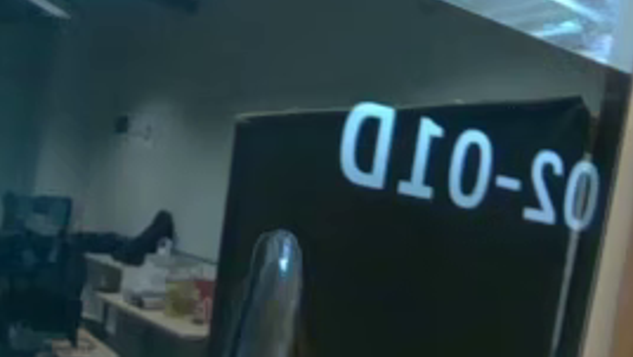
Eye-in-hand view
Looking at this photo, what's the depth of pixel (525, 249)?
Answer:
approximately 96.1 centimeters
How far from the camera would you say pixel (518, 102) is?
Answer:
approximately 93.5 centimeters
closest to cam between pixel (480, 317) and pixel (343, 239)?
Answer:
pixel (343, 239)
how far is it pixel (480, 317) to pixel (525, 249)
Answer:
approximately 10.5 centimeters
